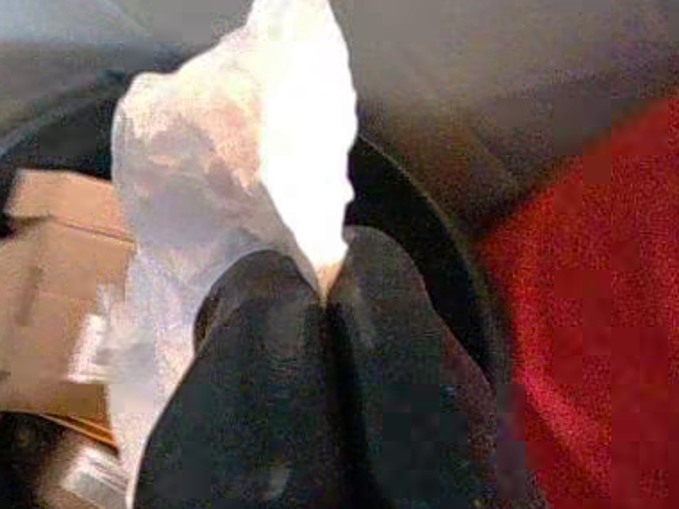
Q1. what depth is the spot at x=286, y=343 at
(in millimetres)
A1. 64 millimetres

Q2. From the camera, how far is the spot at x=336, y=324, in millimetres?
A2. 72 millimetres

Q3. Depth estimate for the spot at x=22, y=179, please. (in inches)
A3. 13.6 inches

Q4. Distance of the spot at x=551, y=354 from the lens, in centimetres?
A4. 33.6 centimetres

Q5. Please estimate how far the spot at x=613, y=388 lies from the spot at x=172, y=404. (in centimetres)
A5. 28.9 centimetres

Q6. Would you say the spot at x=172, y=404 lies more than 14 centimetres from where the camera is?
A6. no

